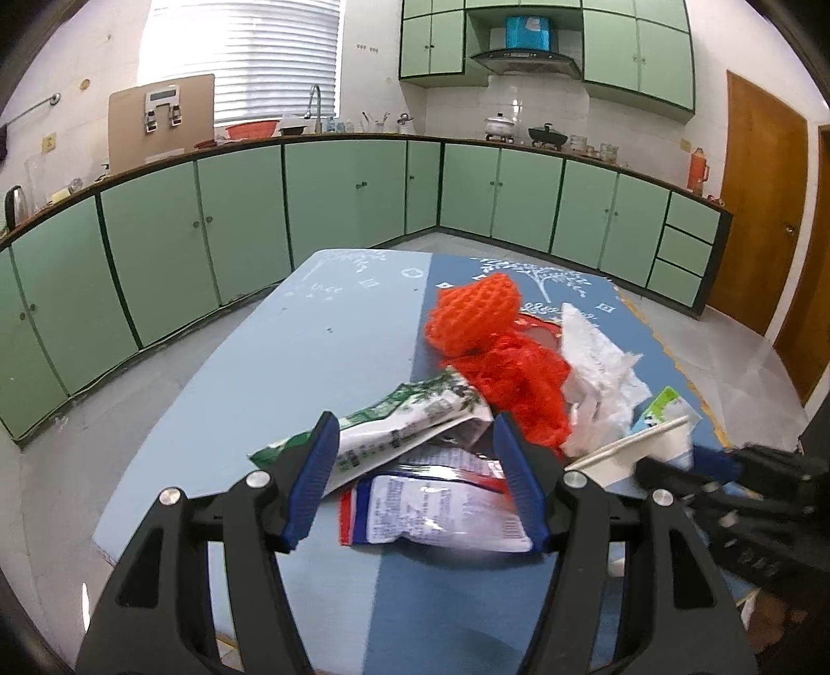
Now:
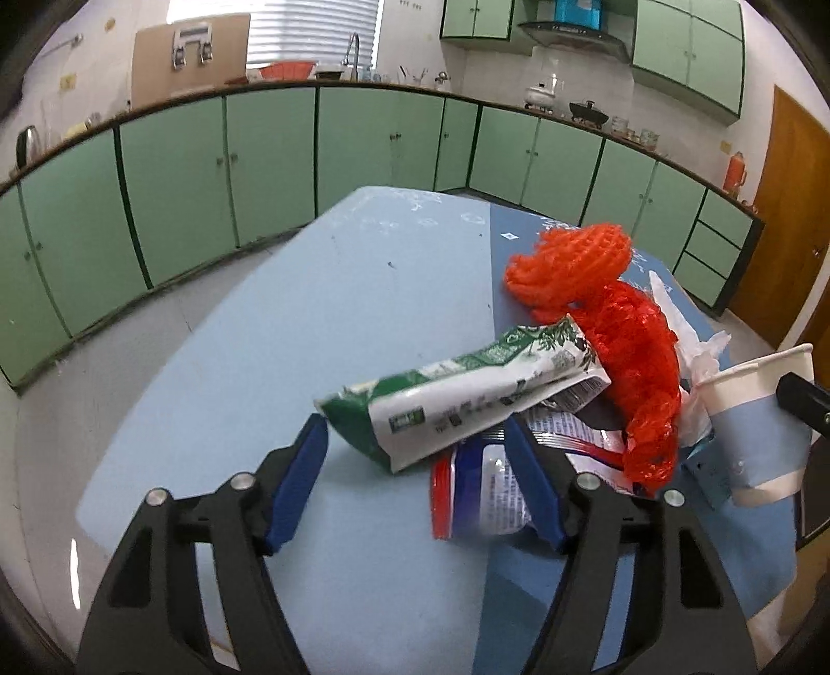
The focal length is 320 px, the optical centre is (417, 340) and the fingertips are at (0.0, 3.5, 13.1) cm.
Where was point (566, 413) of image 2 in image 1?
[454, 448]
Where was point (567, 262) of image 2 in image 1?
[452, 320]
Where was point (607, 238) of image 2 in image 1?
[490, 289]
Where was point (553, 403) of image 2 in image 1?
[450, 439]
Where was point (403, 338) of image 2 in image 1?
[330, 395]
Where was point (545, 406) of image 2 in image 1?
[439, 443]
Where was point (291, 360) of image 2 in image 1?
[243, 419]
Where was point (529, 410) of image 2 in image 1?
[417, 449]
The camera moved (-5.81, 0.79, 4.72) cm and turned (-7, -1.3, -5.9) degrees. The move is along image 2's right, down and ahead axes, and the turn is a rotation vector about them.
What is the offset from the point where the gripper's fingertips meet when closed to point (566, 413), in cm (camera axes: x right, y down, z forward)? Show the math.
In image 1: (454, 448)
Lens distortion: too large to triangulate
Depth ≈ 15.3 cm
Right of the camera ≈ 7.9 cm
Down from the camera ≈ 3.9 cm
From the fingertips = (right, down, depth) - fingertips = (7.9, 3.9, 15.3) - (0.0, 3.5, 13.1) = (7.9, 0.4, 2.2) cm
Between the fingers? no
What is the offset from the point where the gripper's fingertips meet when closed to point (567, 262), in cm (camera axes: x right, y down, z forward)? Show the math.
In image 1: (452, 320)
Lens distortion: too large to triangulate
Depth ≈ 17.6 cm
Right of the camera ≈ 9.2 cm
Down from the camera ≈ -4.7 cm
From the fingertips = (right, down, depth) - fingertips = (9.2, -4.7, 17.6) - (0.0, 3.5, 13.1) = (9.2, -8.2, 4.5) cm
Between the fingers? no
